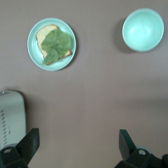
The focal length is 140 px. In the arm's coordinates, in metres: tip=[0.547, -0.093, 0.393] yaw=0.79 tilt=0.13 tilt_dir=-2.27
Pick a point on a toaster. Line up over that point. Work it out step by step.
Toaster: pixel (8, 115)
Going straight down, the gripper lands at: (97, 91)
Offset right in the picture ≈ -0.319 m
Offset up in the picture ≈ -0.074 m
Picture right, in the arm's axes = (cos(yaw), sin(yaw)) = (cos(0.79), sin(0.79)) = (0.704, 0.710)
Picture up, in the arm's axes = (-sin(yaw), cos(yaw)) = (-0.710, 0.704)
Move = offset right * picture right + offset up * picture up = -0.319 * (0.704, 0.710) + (-0.074) * (-0.710, 0.704) = (-0.172, -0.279) m
Goal = tip + move = (0.547, -0.093) + (-0.172, -0.279) = (0.375, -0.372) m
Length of the move = sqrt((-0.172)^2 + (-0.279)^2) = 0.328 m
Lined up to begin with (within 0.02 m)? 0.328 >= 0.02, so no
